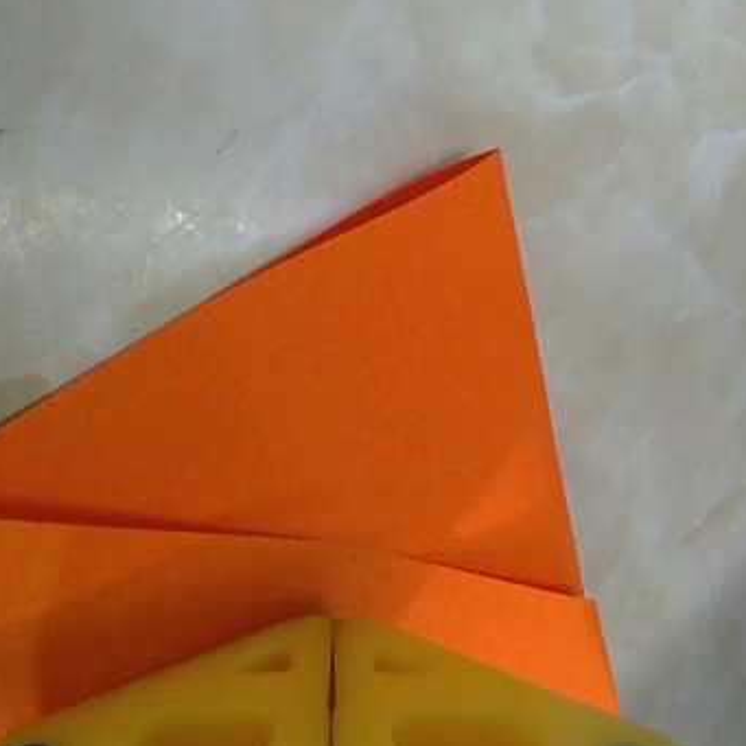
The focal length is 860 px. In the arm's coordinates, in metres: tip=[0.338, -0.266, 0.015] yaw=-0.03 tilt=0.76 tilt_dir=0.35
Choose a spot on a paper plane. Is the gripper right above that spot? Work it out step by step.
Paper plane: at (294, 449)
Spot straight below the gripper: (321, 653)
Gap right in the image ≈ -0.006 m
Gap up in the image ≈ 0.026 m
Image right, in the arm's axes = (cos(yaw), sin(yaw)) = (cos(-0.03), sin(-0.03)) = (1.000, -0.030)
Image up, in the arm's axes = (-sin(yaw), cos(yaw)) = (0.030, 1.000)
Move = gap right · image right + gap up · image up = -0.006 · (1.000, -0.030) + 0.026 · (0.030, 1.000) = (-0.005, 0.026) m
Goal = tip + move = (0.338, -0.266) + (-0.005, 0.026) = (0.333, -0.240) m
Distance to move = √((-0.005)² + 0.026²) = 0.026 m
Lined up (within 0.02 m)? 0.026 ≥ 0.02, so no
